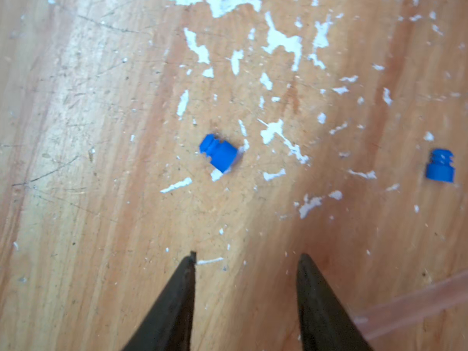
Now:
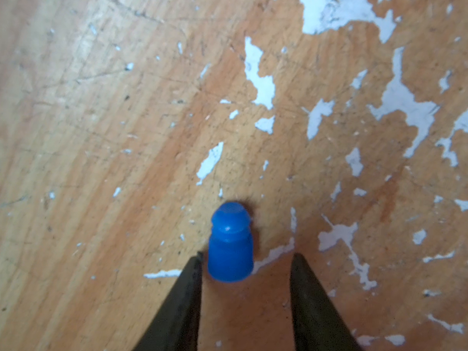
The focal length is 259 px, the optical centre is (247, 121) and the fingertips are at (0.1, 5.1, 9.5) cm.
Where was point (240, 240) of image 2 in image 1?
[219, 151]
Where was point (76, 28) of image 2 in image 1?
[92, 46]
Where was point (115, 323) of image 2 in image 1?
[149, 233]
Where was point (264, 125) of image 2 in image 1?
[207, 73]
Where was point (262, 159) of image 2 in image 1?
[212, 93]
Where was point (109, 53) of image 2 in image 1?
[112, 55]
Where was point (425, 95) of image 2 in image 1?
[291, 33]
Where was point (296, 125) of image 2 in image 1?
[226, 68]
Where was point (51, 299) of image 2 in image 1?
[104, 226]
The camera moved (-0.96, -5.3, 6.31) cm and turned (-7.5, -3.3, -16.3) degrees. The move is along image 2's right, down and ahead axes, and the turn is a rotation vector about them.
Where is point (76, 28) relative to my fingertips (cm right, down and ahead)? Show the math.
Match in image 1: (92, 46)
Lens distortion: small
Without the rotation = (92, 46) rotated by (7.5, 3.3, 16.3) degrees = (136, -30)
Parallax in x = 136 - 76 = 60 px
Pixels from centre = 136 - 247 = -111 px
Depth = (focal length * move right - pixels from centre * move ahead) / parallax = (259 * (-0.96) - (-111) * 6.31) / 60 = (-248.64 - (-700.41)) / 60 = 451.77 / 60 = 7.5 cm
Right of the camera ≈ -4.9 cm
Down from the camera ≈ -2.5 cm
Offset = (right, down, depth) - fingertips = (-4.9, -2.5, 7.5) - (0.1, 5.1, 9.5) = (-5.0, -7.6, -2.0) cm
Would the fingertips close on that exact spot? no
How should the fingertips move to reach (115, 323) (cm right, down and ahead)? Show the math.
Match in image 1: (149, 233)
Lens distortion: small
Without the rotation = (149, 233) rotated by (7.5, 3.3, 16.3) degrees = (148, 166)
Parallax in y = 166 - 323 = -157 px
Pixels from centre = 166 - 121 = 45 px
Depth = (focal length * move down - pixels from centre * move ahead) / parallax = (259 * (-5.3) - 45 * 6.31) / (-157) = (-1372.7 - 283.95) / (-157) = -1656.65 / (-157) = 10.6 cm
Right of the camera ≈ -5.4 cm
Down from the camera ≈ 7.7 cm
Offset = (right, down, depth) - fingertips = (-5.4, 7.7, 10.6) - (0.1, 5.1, 9.5) = (-5.5, 2.6, 1.1) cm
Would the fingertips close on that exact spot? no
